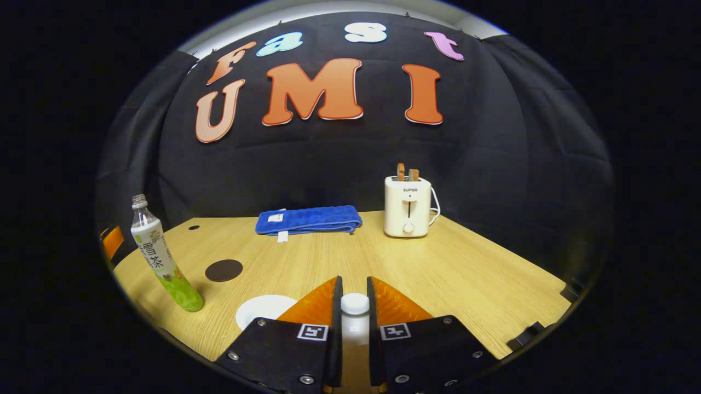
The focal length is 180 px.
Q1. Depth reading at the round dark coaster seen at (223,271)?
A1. Approx. 0.285 m.

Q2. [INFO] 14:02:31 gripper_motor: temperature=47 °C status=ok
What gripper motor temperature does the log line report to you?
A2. The log line reports a gripper motor temperature of 47 °C.

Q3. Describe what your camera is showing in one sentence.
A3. A gripper holds a white-capped object over a wooden table with a bottle, a folded cloth and a toaster on it, in front of a dark curtain decorated with large letters.

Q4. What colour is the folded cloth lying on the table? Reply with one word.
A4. Blue

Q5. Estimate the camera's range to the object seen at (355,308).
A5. Approx. 0.099 m.

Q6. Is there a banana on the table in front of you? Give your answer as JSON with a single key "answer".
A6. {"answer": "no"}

